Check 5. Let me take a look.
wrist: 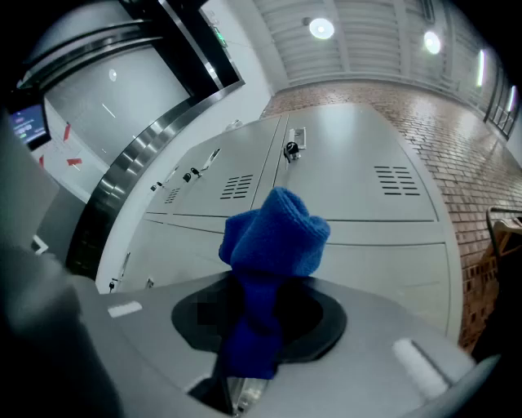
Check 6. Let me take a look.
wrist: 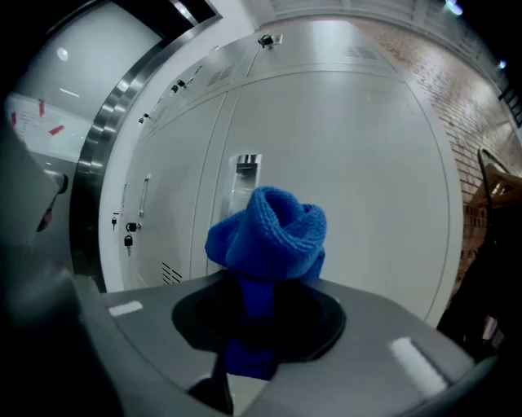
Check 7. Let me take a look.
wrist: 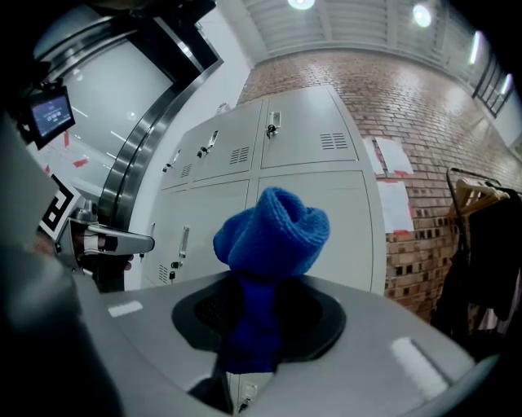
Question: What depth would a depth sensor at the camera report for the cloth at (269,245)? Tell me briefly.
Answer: Around 2.5 inches.

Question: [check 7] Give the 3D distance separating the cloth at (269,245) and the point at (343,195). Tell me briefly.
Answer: It comes to 9.8 inches.

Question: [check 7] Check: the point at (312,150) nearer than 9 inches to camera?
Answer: no

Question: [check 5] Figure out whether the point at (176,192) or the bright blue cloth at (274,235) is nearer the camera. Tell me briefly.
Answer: The bright blue cloth at (274,235) is closest.

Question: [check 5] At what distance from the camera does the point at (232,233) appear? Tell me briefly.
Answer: That's 3.9 inches.

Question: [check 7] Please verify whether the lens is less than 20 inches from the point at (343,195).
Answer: yes

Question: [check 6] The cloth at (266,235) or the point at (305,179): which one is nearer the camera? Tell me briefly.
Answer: That's the cloth at (266,235).

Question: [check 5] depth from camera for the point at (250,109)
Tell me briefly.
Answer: 58.2 inches from the camera.

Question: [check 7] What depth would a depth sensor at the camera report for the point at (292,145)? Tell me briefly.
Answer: Its depth is about 12.9 inches.

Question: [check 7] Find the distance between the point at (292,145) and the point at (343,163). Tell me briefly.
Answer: It's about 5.8 inches.

